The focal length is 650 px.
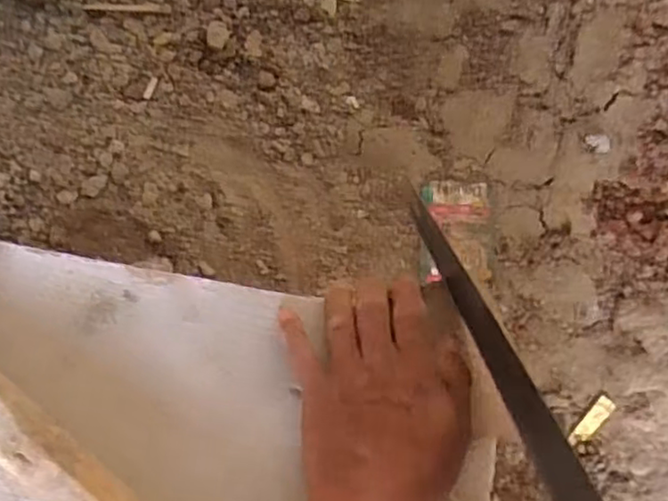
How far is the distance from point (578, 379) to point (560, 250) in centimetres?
12.4

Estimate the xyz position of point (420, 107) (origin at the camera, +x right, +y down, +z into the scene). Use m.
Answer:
(0.092, -0.152, 0.695)

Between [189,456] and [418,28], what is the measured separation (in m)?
0.525

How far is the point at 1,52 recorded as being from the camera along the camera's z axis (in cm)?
72.3

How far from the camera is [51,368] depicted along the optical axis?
0.412m

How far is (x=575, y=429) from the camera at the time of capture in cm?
59.5

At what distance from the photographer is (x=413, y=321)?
383 mm

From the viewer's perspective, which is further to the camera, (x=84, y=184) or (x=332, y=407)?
(x=84, y=184)

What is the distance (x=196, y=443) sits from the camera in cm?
39.3

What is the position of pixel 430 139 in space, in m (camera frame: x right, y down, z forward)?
(0.101, -0.116, 0.683)

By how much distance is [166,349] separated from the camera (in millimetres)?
407

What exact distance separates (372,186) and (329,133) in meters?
0.077

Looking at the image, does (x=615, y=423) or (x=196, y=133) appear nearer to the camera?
(x=615, y=423)

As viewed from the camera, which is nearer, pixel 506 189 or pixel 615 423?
pixel 615 423

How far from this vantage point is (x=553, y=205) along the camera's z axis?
0.645 metres

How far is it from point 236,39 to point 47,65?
0.209 metres

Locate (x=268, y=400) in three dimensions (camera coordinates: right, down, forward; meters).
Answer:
(-0.040, 0.091, 0.395)

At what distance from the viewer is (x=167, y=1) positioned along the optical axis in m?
0.746

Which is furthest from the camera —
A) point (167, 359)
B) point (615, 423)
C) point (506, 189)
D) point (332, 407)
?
point (506, 189)

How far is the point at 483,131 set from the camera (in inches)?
26.83

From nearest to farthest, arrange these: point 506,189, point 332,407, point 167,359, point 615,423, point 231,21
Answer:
point 332,407 < point 167,359 < point 615,423 < point 506,189 < point 231,21

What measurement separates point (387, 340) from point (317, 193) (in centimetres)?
32.1

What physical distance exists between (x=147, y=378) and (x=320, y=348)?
110 mm
